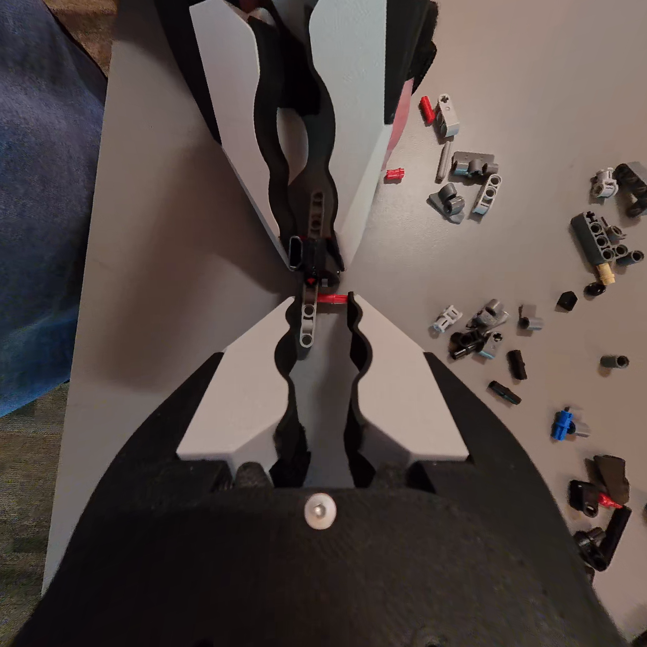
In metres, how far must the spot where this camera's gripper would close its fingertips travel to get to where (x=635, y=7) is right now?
0.275

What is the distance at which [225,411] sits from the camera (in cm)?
7.2

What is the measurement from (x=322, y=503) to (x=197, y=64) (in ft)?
0.491

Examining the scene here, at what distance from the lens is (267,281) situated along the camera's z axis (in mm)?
159

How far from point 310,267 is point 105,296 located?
12.4cm

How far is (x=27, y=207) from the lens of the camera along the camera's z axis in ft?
0.423

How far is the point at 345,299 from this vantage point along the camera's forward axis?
0.488 ft

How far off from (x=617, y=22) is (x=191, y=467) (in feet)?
1.087

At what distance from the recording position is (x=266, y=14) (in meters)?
0.106

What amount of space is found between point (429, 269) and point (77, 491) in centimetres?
23.0

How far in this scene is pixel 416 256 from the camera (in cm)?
16.0

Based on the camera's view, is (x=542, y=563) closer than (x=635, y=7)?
Yes

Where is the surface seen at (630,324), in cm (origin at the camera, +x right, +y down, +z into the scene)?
(17.4, 0.1, 15.4)

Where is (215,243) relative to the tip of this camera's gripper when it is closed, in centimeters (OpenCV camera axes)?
(-6.5, -3.3, 0.9)

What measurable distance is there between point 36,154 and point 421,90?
0.213 meters

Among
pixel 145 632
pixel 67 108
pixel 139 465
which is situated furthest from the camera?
pixel 67 108

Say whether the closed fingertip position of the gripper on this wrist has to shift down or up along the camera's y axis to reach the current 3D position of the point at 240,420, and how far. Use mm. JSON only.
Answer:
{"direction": "down", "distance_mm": 40}

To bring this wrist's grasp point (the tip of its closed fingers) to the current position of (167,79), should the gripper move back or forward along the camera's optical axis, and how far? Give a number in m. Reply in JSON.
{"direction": "forward", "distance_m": 0.020}

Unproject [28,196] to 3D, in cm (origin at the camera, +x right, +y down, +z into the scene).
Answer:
(-14.0, -6.0, 12.9)

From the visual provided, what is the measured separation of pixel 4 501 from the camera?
1087mm

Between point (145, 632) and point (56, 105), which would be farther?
point (56, 105)

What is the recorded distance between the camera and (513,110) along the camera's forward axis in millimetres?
168

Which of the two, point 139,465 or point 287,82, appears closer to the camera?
point 139,465

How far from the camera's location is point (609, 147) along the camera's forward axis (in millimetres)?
165

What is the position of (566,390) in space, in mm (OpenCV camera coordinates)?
(135, 37, 150)

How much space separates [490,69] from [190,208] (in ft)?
0.676

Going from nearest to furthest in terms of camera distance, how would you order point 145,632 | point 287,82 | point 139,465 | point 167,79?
point 145,632 → point 139,465 → point 287,82 → point 167,79
